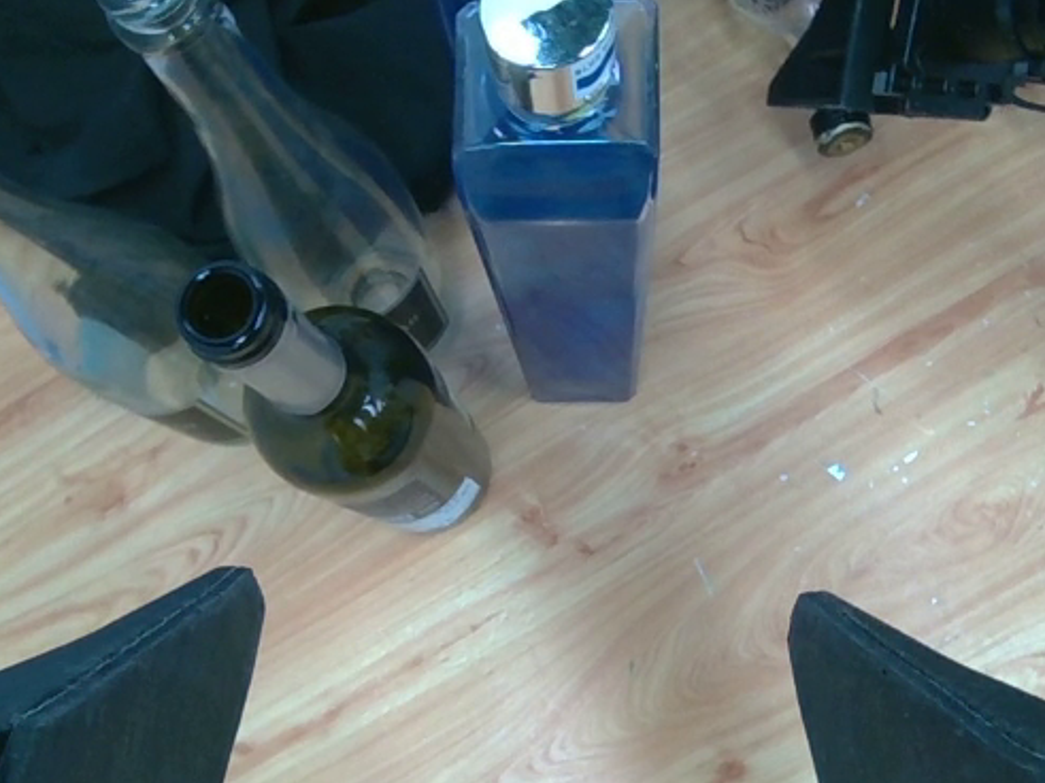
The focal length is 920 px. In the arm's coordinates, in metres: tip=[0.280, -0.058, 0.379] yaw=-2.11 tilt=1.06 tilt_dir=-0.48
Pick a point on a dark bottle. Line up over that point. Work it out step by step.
Dark bottle: pixel (367, 439)
Going straight down, the gripper lands at: (600, 640)
Gap right in the image ≈ -0.076 m
Gap up in the image ≈ 0.067 m
Image right, in the arm's axes = (cos(yaw), sin(yaw)) = (cos(-2.11), sin(-2.11)) = (-0.513, -0.858)
Image up, in the arm's axes = (-sin(yaw), cos(yaw)) = (0.858, -0.513)
Move = gap right × image right + gap up × image up = -0.076 × (-0.513, -0.858) + 0.067 × (0.858, -0.513) = (0.096, 0.031) m
Goal = tip + move = (0.280, -0.058) + (0.096, 0.031) = (0.376, -0.027) m
Distance to move = √(0.096² + 0.031²) = 0.101 m
Already lined up (within 0.02 m)? 0.101 ≥ 0.02, so no
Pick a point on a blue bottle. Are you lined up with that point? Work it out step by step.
Blue bottle: pixel (556, 137)
Going straight down, the gripper lands at: (600, 640)
Gap right in the image ≈ -0.002 m
Gap up in the image ≈ 0.134 m
Image right, in the arm's axes = (cos(yaw), sin(yaw)) = (cos(-2.11), sin(-2.11)) = (-0.513, -0.858)
Image up, in the arm's axes = (-sin(yaw), cos(yaw)) = (0.858, -0.513)
Move = gap right × image right + gap up × image up = -0.002 × (-0.513, -0.858) + 0.134 × (0.858, -0.513) = (0.116, -0.067) m
Goal = tip + move = (0.280, -0.058) + (0.116, -0.067) = (0.396, -0.125) m
Distance to move = √(0.116² + (-0.067)²) = 0.134 m
Lined up (within 0.02 m)? 0.134 ≥ 0.02, so no
